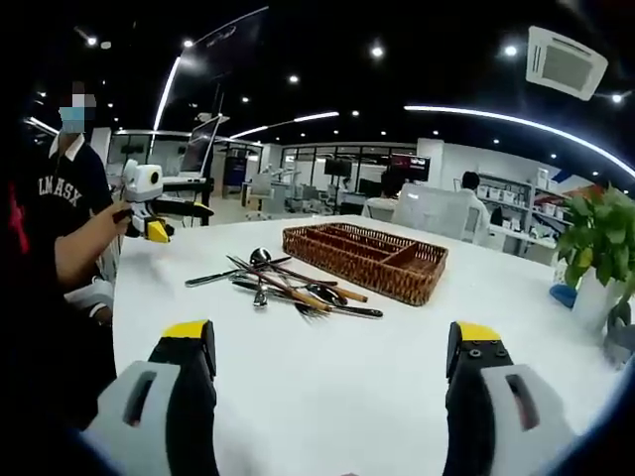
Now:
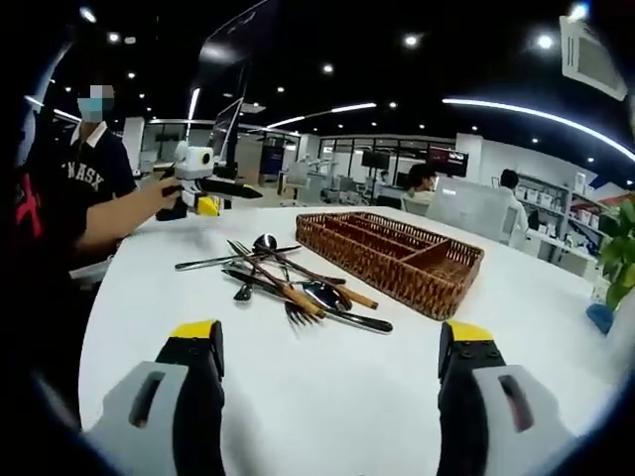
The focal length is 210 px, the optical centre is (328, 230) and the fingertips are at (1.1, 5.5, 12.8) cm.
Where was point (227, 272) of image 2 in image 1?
[238, 283]
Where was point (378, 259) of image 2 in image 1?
[362, 262]
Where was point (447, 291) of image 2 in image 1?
[421, 282]
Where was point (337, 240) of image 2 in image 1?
[325, 249]
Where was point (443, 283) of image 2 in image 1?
[416, 276]
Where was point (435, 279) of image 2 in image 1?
[410, 273]
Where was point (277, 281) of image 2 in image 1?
[284, 287]
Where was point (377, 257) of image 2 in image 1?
[361, 261]
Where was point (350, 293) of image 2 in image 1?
[345, 291]
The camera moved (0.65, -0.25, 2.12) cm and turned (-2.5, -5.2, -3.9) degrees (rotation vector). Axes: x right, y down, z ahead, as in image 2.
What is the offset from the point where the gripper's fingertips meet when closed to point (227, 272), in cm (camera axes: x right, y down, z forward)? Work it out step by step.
In image 1: (238, 283)
Lens distortion: too large to triangulate
Depth ≈ 28.6 cm
Right of the camera ≈ -15.2 cm
Down from the camera ≈ 6.3 cm
From the fingertips = (right, down, depth) - fingertips = (-15.2, 6.3, 28.6) - (1.1, 5.5, 12.8) = (-16.3, 0.8, 15.8) cm
Between the fingers? no
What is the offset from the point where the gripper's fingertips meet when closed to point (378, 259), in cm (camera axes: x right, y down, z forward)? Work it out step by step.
In image 1: (362, 262)
Lens distortion: small
Corrected for the turn = (362, 262) rotated by (2.5, 5.2, 3.9) degrees = (380, 256)
Parallax in y = 256 - 259 = -3 px, too small to triangulate
Depth ≈ 32.4 cm
Right of the camera ≈ 8.0 cm
Down from the camera ≈ 4.6 cm
From the fingertips = (right, down, depth) - fingertips = (8.0, 4.6, 32.4) - (1.1, 5.5, 12.8) = (6.9, -0.9, 19.6) cm
Between the fingers? no
